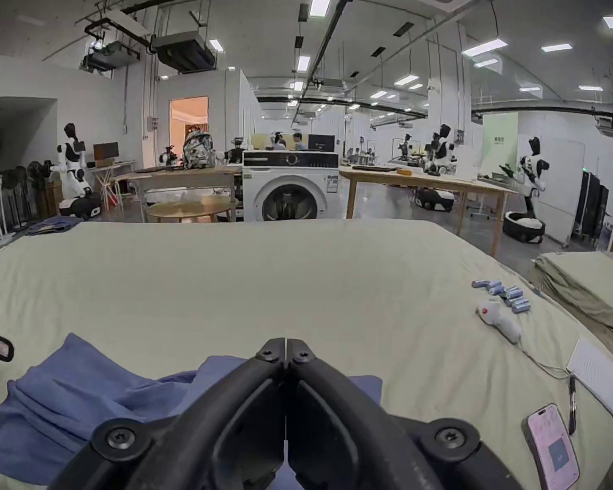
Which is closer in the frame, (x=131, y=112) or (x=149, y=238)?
(x=149, y=238)

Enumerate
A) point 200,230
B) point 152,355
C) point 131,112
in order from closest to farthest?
point 152,355 < point 200,230 < point 131,112

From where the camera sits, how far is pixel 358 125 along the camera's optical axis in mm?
7280

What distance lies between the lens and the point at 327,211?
4.963 ft

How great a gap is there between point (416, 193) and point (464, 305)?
427.5cm

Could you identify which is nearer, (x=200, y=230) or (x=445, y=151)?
(x=200, y=230)

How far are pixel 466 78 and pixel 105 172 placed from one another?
9.187 meters

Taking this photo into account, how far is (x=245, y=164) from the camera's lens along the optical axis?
1330 mm

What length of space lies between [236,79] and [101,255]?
250.66 inches

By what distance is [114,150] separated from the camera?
398.5cm

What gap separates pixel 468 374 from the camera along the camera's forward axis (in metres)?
0.292

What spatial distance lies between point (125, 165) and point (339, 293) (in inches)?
228.06

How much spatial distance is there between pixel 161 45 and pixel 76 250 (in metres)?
5.431

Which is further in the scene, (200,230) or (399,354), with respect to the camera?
(200,230)

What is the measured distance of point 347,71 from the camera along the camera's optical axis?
24.381ft

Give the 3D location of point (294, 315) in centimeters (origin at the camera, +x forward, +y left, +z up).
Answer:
(43.4, 2.1, -13.3)

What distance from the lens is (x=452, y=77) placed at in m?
4.684

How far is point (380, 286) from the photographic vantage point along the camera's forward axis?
53.9 cm

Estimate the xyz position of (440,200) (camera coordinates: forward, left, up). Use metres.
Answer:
(3.759, -2.369, 0.761)

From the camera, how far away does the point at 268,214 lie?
1.512 metres

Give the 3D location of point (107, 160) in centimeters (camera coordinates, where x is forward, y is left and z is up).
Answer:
(364.3, 419.4, 178.5)

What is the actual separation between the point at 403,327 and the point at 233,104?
6.518 metres

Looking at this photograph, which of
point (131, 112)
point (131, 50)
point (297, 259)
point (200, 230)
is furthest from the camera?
point (131, 112)
